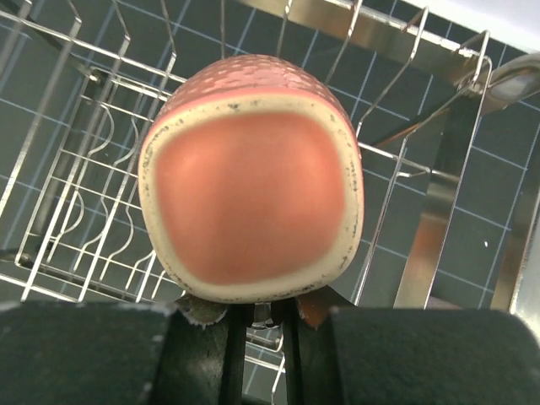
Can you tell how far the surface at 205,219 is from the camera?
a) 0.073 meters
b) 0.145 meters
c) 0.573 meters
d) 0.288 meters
a
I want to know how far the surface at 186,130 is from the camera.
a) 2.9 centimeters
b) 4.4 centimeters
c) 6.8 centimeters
c
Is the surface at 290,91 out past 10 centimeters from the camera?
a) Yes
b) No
b
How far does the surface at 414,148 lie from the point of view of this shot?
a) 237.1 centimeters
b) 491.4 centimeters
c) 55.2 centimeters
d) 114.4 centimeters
c
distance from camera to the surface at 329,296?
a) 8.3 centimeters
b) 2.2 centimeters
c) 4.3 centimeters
a
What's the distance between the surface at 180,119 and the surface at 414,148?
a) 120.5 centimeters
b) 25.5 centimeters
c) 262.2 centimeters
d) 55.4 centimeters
d
